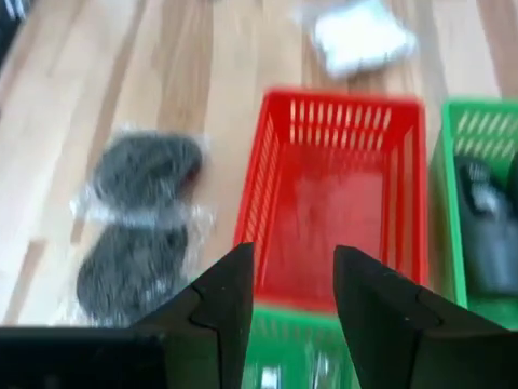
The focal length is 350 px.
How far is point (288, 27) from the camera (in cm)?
36.1
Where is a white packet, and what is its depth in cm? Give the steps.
Pixel: (357, 35)
Opposite edges: (321, 52), (401, 22)
Size in the image = sqrt((401 - 321)**2 + (52 - 22)**2) = 85 px
Real size ~ 8.2 cm
Distance = focal length * real size / size in the image = 350 * 8.2 / 85 = 33.8 cm
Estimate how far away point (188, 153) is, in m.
0.297
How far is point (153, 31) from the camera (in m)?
0.377
